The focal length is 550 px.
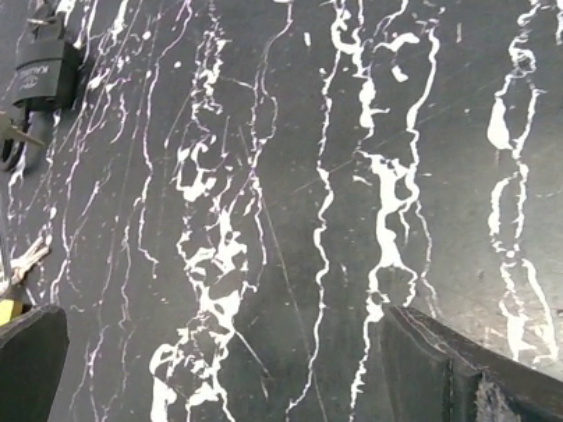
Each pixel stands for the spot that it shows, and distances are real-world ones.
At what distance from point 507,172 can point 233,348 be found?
169 millimetres

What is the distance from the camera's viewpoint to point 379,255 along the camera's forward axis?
28.3cm

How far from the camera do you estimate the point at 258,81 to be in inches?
14.05

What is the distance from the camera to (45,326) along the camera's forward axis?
127mm

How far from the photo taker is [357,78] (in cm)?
32.3

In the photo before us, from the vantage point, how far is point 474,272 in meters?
0.26

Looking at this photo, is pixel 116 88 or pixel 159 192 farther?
pixel 116 88

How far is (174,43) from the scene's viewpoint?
406 mm

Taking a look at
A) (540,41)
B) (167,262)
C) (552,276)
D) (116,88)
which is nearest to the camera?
(552,276)

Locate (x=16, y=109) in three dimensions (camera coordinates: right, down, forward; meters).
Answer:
(-0.234, -0.090, 0.478)

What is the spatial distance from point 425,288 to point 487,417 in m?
0.18

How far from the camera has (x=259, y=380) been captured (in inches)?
11.43

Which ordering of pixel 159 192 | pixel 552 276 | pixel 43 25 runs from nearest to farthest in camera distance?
pixel 552 276
pixel 159 192
pixel 43 25

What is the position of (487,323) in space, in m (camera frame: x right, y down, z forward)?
(0.093, 0.051, 0.249)

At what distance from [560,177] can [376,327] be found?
10.9 centimetres

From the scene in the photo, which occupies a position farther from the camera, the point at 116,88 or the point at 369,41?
the point at 116,88

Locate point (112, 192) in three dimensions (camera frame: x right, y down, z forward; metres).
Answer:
(-0.121, -0.013, 0.388)

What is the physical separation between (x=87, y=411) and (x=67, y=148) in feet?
0.67

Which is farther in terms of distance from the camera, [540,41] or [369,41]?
[369,41]

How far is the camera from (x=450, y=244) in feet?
0.88

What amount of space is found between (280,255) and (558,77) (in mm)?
163

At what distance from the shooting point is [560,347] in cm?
23.3

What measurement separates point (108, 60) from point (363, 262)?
0.28 m
